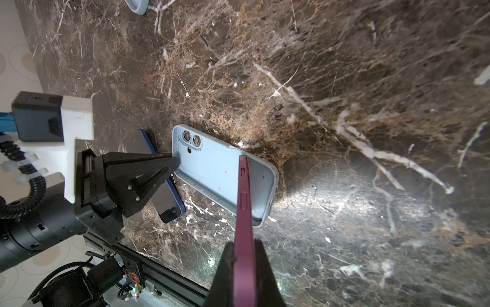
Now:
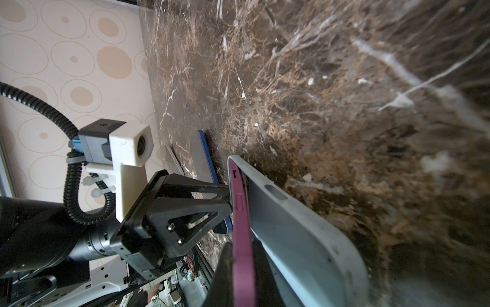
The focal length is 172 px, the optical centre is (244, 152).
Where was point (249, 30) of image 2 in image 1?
[189, 47]
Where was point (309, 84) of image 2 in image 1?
[235, 86]
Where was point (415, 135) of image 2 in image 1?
[283, 108]
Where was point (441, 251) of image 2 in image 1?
[298, 157]
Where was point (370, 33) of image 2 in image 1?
[260, 61]
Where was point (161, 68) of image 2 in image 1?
[70, 68]
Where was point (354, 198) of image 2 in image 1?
[265, 147]
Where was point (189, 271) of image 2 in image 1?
[132, 288]
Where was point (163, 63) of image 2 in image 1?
[74, 64]
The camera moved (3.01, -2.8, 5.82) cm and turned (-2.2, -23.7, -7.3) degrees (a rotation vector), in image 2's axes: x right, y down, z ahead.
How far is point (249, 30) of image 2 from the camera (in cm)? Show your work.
In image 1: (189, 47)
Lens distortion: small, but non-square pixels can throw off triangulation
Depth by eye ~ 14.3 cm
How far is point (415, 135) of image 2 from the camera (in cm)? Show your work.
In image 1: (283, 108)
Lens distortion: small
Corrected for the turn = (283, 108) rotated by (2.2, 23.7, 7.3) degrees = (380, 102)
Shift in x = 380 - 415 = -35 px
Pixels from centre = 380 - 244 = 136 px
Depth = (focal length * move right - pixels from centre * move ahead) / shift = (172 * 3.01 - 136 * 5.82) / (-35) = (517.72 - 791.52) / (-35) = -273.8 / (-35) = 7.8 cm
